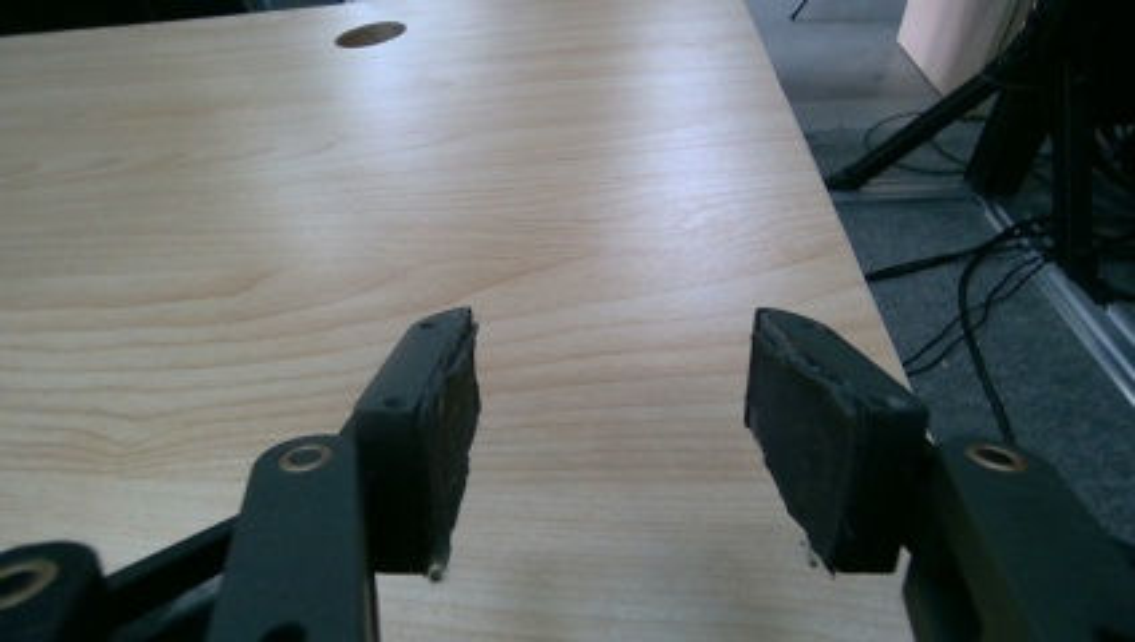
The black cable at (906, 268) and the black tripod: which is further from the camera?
the black cable
